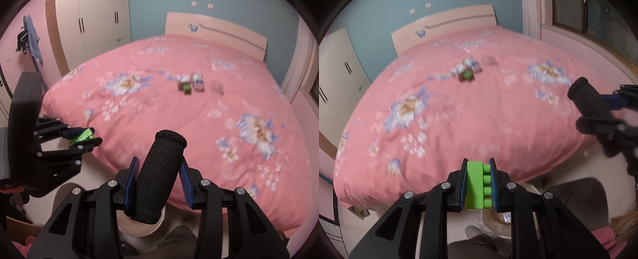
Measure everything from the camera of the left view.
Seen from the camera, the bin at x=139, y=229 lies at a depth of 45cm.
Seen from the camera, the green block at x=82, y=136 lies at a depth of 17cm.
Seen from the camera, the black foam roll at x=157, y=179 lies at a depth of 9cm.
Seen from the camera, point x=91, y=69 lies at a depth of 70cm.
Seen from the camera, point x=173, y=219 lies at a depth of 61cm.
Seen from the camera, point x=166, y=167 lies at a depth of 10cm.
